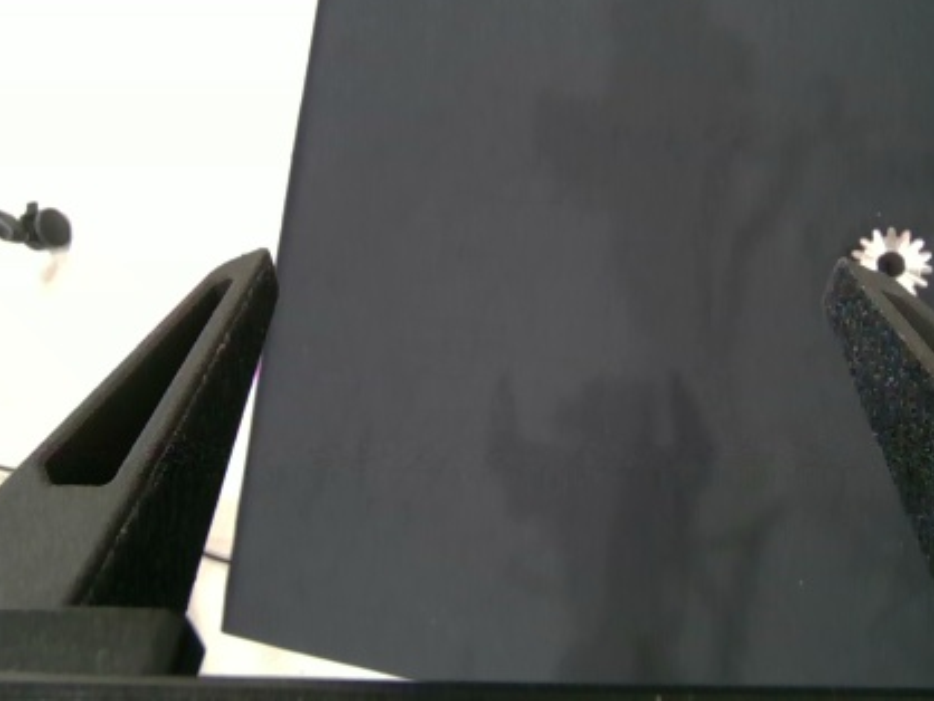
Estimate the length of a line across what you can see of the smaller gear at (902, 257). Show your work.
True size ≈ 3.8 cm
Edges: (868, 238), (930, 273)
Size in the image = √((930 − 868)² + (273 − 238)²) = 71 px
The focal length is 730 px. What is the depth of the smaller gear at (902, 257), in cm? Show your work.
Distance = focal length × true size / size in the image = 730 × 3.8 / 71 = 39.1 cm
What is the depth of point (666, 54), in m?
0.459
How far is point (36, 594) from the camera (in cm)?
6.6
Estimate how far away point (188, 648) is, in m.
0.064
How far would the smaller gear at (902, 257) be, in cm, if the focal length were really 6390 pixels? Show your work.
Distance = focal length × true size / size in the image = 6390 × 3.8 / 71 = 342.0 cm
